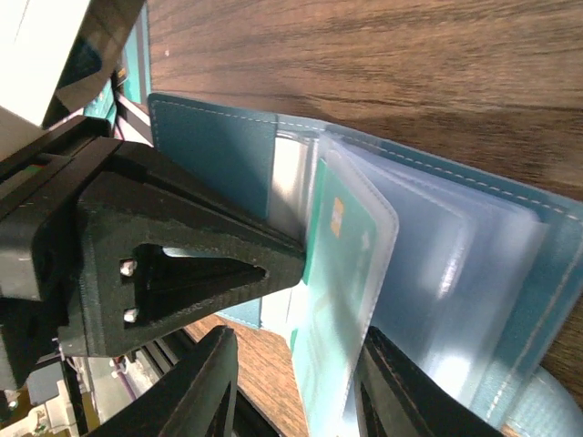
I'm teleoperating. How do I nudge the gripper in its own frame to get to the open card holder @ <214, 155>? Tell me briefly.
Go 3.2 cm left, 3.5 cm up and 6.4 cm forward.
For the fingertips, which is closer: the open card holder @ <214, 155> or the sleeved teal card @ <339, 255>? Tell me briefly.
It's the sleeved teal card that's closer.
